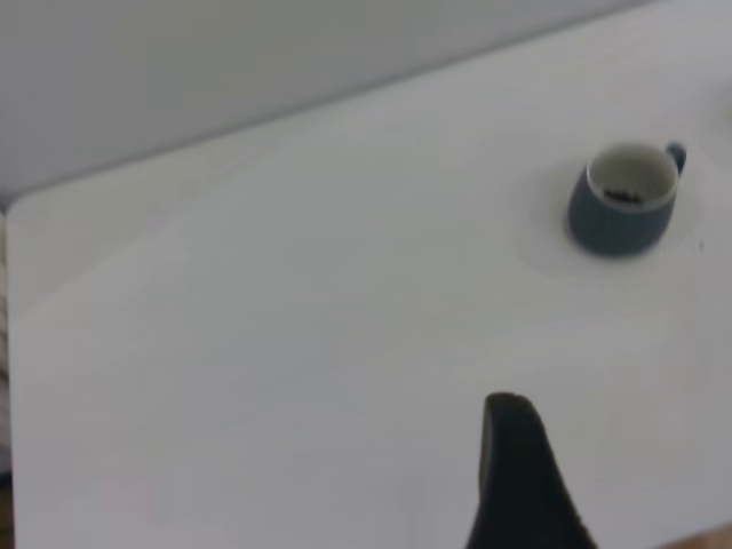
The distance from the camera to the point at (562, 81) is 80.6cm.
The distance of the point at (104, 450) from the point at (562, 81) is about 62.0cm.
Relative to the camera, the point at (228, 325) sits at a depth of 69.5cm.
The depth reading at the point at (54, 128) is 73.4cm.
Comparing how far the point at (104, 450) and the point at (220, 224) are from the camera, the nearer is the point at (104, 450).
